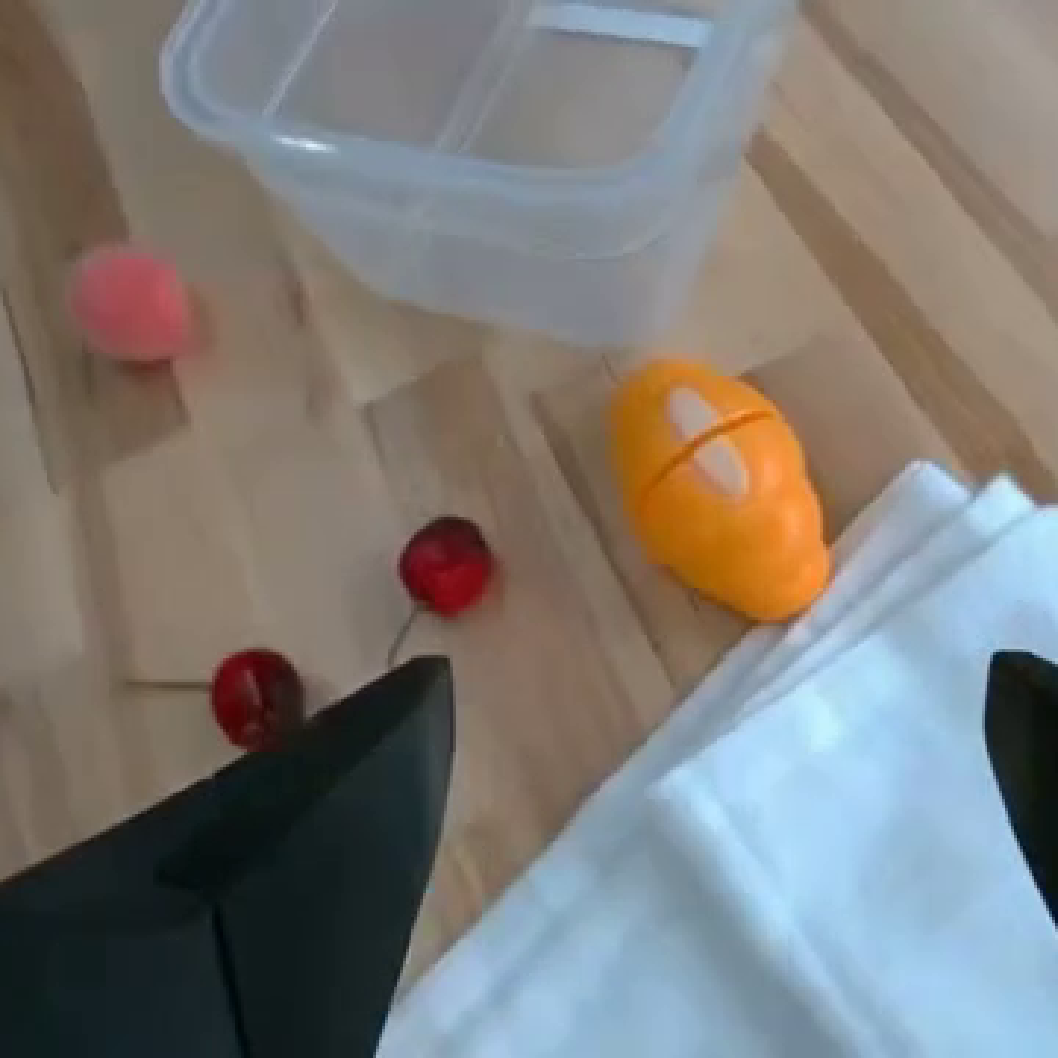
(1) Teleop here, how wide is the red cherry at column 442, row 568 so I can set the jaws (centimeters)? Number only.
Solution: 2.3
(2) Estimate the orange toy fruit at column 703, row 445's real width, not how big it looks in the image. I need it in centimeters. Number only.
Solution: 4.2
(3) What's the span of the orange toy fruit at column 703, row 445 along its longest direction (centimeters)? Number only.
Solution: 6.2
